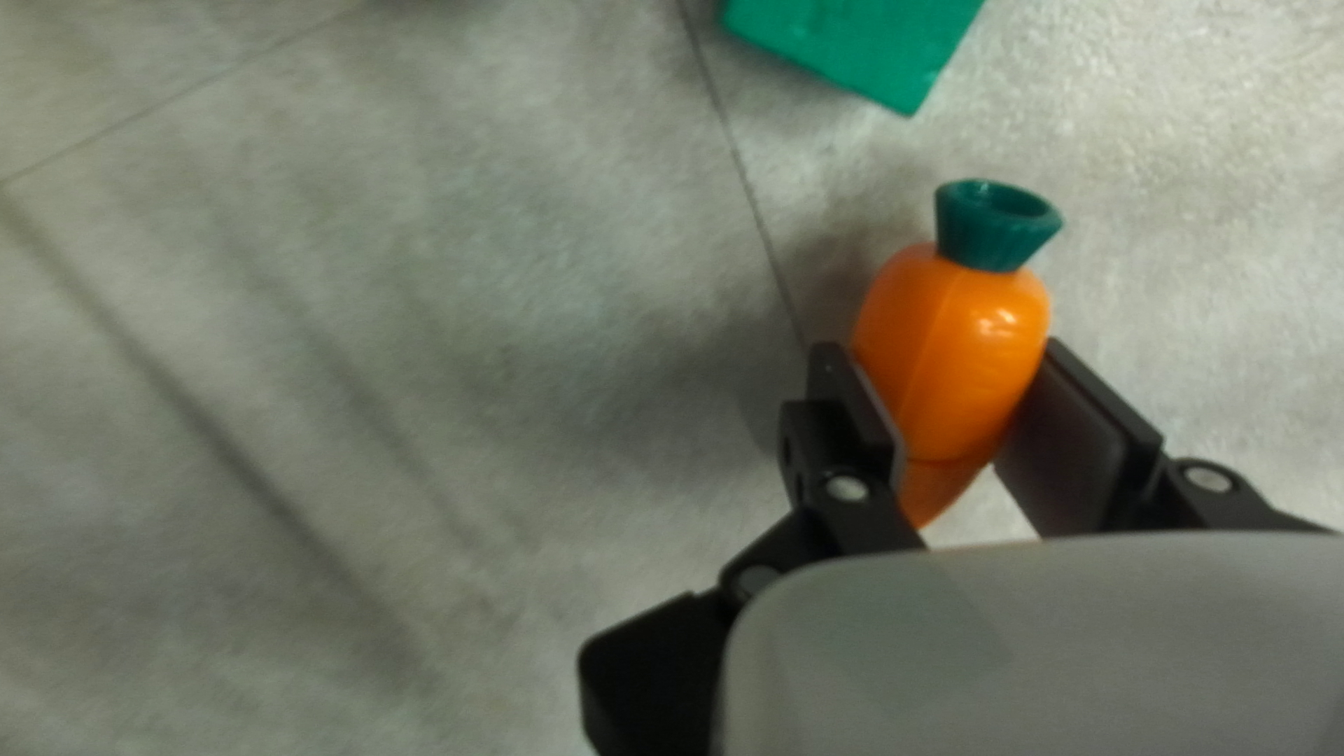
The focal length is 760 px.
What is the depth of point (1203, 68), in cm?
14.2
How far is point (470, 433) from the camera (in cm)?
19.7
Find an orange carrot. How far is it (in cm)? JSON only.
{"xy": [952, 342], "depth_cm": 13.3}
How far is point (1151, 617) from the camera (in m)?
0.07
